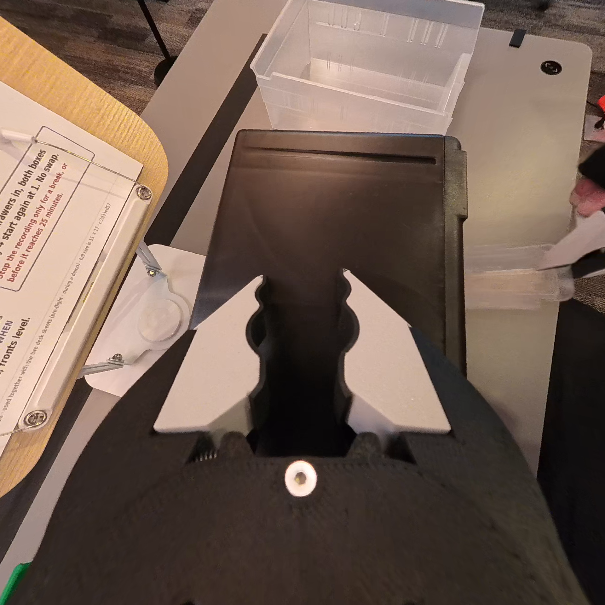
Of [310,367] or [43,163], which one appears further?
[43,163]

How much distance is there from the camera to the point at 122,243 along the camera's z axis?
21.1cm

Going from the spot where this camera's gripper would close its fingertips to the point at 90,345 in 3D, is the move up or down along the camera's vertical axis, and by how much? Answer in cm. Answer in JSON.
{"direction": "down", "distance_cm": 5.1}

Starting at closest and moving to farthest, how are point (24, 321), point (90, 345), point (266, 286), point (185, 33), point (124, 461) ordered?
1. point (124, 461)
2. point (266, 286)
3. point (24, 321)
4. point (90, 345)
5. point (185, 33)

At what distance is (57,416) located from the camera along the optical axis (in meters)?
0.201

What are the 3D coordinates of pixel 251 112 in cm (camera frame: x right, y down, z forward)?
(-9.6, -35.6, 47.4)

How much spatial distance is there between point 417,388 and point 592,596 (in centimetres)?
44.5

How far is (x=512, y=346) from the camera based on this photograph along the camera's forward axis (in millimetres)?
340

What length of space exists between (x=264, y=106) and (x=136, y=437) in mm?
577

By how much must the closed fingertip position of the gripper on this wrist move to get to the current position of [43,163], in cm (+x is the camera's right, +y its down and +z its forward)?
(-20.0, -9.2, 4.5)

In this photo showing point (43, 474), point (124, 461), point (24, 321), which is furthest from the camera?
point (43, 474)

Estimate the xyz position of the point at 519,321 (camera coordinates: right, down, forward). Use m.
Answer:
(0.297, 0.026, 0.347)

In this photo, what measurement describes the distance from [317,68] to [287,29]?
3.97 inches

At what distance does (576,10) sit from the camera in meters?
1.431

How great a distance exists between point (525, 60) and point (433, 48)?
0.653ft

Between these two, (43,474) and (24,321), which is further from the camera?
(43,474)

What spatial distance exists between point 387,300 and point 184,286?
331mm

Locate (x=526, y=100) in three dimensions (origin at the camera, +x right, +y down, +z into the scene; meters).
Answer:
(0.390, -0.352, 0.442)

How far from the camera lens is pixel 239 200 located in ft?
0.569

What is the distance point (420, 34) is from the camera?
0.412 meters

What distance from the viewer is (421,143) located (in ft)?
0.572

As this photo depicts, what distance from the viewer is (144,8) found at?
3.829 feet

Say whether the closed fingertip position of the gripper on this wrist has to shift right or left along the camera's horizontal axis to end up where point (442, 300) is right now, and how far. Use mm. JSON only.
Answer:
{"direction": "right", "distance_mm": 81}

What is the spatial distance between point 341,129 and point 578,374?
18.87 inches

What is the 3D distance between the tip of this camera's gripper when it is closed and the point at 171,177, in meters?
0.425

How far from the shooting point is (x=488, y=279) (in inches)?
10.63

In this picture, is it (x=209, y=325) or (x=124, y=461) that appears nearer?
(x=124, y=461)
